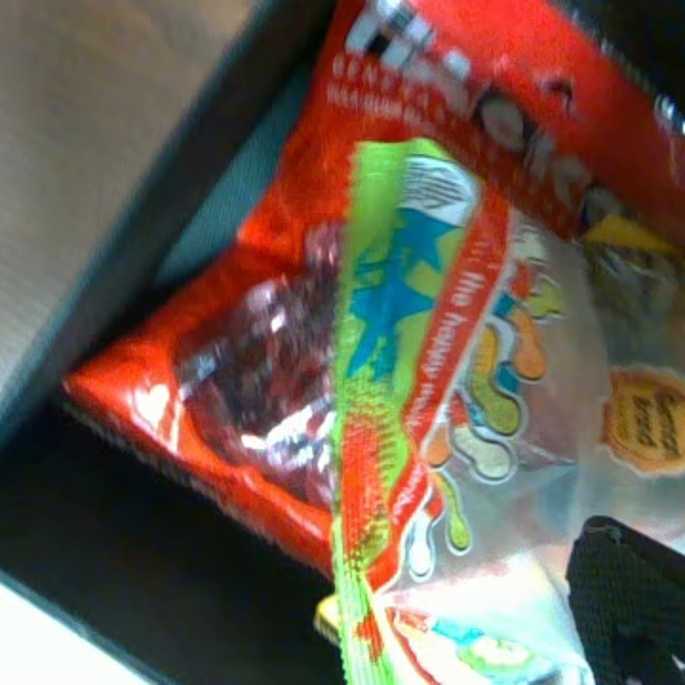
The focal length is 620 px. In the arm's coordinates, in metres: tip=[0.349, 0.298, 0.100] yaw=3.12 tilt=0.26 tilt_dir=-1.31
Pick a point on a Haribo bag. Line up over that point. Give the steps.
Haribo bag: at (206, 389)
Where the gripper would land: (286, 433)
Error right in the picture ≈ -0.020 m
Error up in the picture ≈ 0.011 m
Picture right, in the arm's axes = (cos(yaw), sin(yaw)) = (cos(3.12), sin(3.12)) = (-1.000, 0.022)
Picture up, in the arm's axes = (-sin(yaw), cos(yaw)) = (-0.022, -1.000)
Move = error right * picture right + error up * picture up = -0.020 * (-1.000, 0.022) + 0.011 * (-0.022, -1.000) = (0.020, -0.011) m
Target = tip + move = (0.349, 0.298) + (0.020, -0.011) = (0.369, 0.287) m
Distance to move = sqrt(0.020^2 + (-0.011)^2) = 0.023 m
Lined up already (within 0.02 m)? 0.023 >= 0.02, so no
